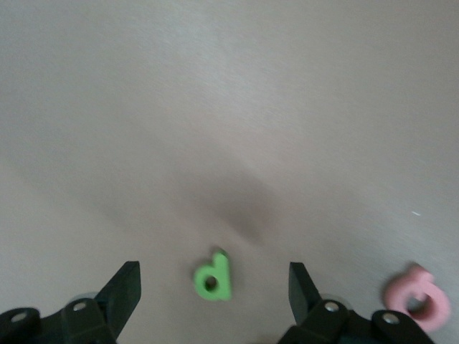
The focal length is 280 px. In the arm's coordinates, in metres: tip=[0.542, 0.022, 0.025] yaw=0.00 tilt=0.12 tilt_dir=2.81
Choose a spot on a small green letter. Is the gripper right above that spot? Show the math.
Small green letter: at (212, 283)
Where the gripper would land: (221, 264)
Error right in the picture ~ -0.007 m
Error up in the picture ~ -0.016 m
Picture right, in the arm's axes = (cos(yaw), sin(yaw)) = (cos(0.00), sin(0.00)) = (1.000, 0.000)
Picture up, in the arm's axes = (-sin(yaw), cos(yaw)) = (0.000, 1.000)
Move = error right * picture right + error up * picture up = -0.007 * (1.000, 0.000) + (-0.016) * (0.000, 1.000) = (-0.007, -0.016) m
Goal = tip + move = (0.542, 0.022) + (-0.007, -0.016) = (0.535, 0.006) m
Distance to move = sqrt((-0.007)**2 + (-0.016)**2) = 0.017 m
Lined up (within 0.02 m)? 0.017 < 0.02, so yes
